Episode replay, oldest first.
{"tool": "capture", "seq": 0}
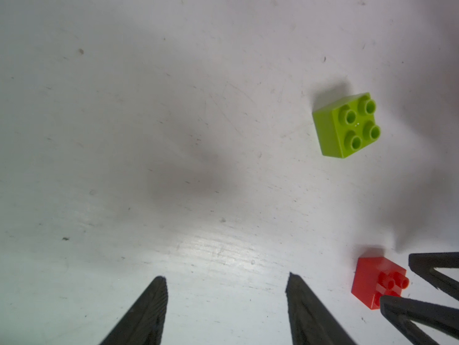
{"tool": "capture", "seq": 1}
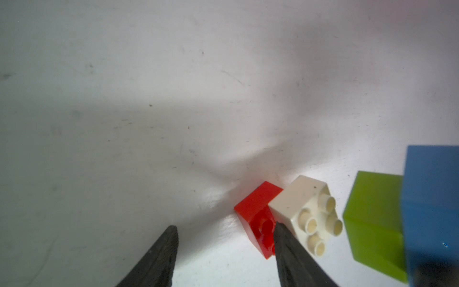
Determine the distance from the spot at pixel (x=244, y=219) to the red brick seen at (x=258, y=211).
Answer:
Around 0.9 cm
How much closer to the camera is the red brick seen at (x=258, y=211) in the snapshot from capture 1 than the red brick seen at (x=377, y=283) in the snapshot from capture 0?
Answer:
7.5 cm
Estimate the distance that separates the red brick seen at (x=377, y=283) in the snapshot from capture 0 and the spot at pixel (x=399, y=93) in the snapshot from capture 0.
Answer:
Around 14.3 cm
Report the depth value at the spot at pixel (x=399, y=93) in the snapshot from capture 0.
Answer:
Around 16.6 cm
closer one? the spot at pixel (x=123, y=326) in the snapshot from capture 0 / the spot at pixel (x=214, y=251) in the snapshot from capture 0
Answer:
The spot at pixel (x=123, y=326) in the snapshot from capture 0
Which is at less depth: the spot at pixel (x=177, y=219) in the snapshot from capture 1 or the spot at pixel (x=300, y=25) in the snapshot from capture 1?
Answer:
The spot at pixel (x=177, y=219) in the snapshot from capture 1
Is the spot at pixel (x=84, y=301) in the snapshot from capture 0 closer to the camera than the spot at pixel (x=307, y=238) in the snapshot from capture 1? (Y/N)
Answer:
N
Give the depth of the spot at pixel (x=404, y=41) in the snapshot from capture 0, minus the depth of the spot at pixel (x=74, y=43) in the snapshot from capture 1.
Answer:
9.3 cm
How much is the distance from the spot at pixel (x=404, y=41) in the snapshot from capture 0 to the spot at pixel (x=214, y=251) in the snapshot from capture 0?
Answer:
Around 20.7 cm
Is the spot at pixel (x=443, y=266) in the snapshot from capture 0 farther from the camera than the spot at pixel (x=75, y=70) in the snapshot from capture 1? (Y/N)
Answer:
Y
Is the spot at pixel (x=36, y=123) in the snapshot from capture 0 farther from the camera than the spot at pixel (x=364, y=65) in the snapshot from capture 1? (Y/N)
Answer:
N
